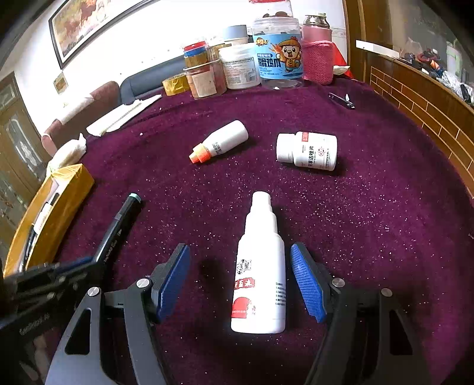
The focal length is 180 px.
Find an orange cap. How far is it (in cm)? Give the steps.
Pixel: (201, 153)
Endpoints: (191, 161), (207, 149)
Size in pixels = sqrt((207 - 191)^2 + (161 - 149)^2) = 20 px
Actual size ≈ 2.2 cm
Depth = focal length * actual size / size in pixels = 180 * 2.2 / 20 = 19.8 cm
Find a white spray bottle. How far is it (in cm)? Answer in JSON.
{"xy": [261, 266], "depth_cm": 9.4}
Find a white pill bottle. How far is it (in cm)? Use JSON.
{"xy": [308, 151], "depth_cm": 14.7}
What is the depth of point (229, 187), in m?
0.172
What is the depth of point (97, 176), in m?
0.252
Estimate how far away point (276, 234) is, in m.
0.111
